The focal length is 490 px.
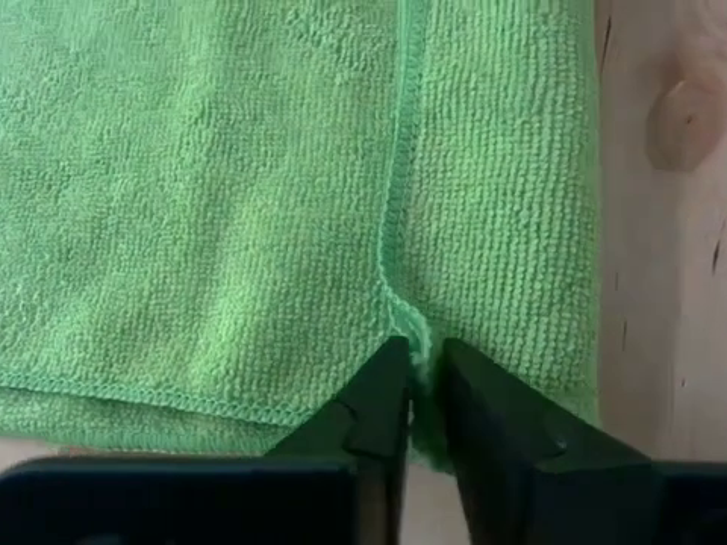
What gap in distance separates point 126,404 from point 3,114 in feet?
0.32

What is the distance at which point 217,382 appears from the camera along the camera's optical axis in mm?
119

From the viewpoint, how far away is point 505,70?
0.11 m

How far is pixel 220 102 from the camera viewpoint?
13.4cm

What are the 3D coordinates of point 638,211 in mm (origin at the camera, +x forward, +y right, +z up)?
(114, 66, 15)

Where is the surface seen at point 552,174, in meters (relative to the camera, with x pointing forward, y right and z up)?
(0.106, 0.042, 0.022)

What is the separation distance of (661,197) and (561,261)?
0.114ft

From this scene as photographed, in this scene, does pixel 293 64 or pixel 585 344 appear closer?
pixel 585 344

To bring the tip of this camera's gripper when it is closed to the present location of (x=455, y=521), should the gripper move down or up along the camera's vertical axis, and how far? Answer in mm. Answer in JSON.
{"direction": "down", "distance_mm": 37}

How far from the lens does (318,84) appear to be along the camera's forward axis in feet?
0.43

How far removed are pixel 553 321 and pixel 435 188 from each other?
0.133ft

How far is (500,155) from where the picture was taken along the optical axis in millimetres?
110

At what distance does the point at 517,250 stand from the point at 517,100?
3.5 cm

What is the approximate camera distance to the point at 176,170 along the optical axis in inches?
5.28

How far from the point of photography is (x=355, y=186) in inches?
4.88

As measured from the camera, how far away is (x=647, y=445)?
0.10 m

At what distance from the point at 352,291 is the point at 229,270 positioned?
0.03 meters

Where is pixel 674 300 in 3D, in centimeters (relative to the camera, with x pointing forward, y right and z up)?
(10.9, 7.2, -0.6)

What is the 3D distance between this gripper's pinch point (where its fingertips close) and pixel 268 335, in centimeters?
4.0

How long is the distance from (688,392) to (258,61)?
13.5 cm

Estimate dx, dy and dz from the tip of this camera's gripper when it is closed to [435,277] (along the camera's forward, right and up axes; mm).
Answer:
(2, 1, 19)

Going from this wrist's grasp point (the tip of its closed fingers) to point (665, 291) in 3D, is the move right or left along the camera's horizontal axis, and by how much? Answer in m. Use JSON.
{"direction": "right", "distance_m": 0.055}

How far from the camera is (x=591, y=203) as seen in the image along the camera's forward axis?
105mm
